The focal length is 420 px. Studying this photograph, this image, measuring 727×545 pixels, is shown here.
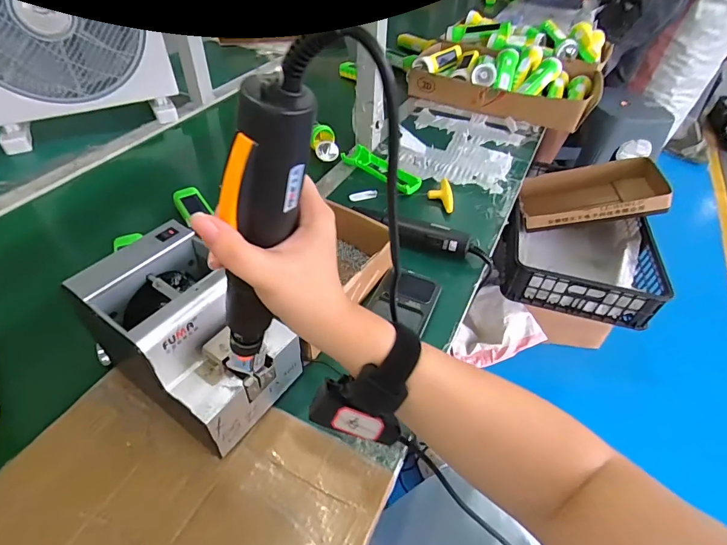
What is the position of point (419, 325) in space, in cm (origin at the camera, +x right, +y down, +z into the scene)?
(7.1, 6.7, 53.2)

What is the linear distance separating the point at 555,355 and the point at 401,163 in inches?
36.81

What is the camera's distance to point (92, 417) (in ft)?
1.45

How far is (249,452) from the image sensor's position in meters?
0.43

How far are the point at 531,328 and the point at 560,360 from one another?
7.33 inches

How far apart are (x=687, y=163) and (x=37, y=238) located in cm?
270.5

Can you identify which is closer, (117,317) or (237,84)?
(117,317)

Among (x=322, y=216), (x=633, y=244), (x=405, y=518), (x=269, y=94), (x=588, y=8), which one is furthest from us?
(x=588, y=8)

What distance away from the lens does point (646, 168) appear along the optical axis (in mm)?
1274

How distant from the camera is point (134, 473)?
0.41m

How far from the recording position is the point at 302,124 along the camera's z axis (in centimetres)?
20.9

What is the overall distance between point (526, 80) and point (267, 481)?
972mm

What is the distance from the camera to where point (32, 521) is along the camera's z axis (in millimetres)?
380

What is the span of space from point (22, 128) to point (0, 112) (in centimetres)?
4.1

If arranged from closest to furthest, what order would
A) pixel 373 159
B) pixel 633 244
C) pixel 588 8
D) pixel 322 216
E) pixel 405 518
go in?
pixel 322 216
pixel 405 518
pixel 373 159
pixel 633 244
pixel 588 8

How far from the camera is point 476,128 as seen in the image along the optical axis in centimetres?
92.0

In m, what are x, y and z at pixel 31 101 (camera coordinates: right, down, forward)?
(-0.652, -0.335, 0.819)

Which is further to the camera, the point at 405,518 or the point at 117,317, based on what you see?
the point at 405,518

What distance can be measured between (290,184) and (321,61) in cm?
105.6

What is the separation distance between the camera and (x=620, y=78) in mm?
1720

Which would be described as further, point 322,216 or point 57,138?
point 57,138

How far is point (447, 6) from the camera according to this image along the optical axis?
2112 mm

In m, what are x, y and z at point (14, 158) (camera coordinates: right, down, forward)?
(-0.676, -0.222, 0.810)
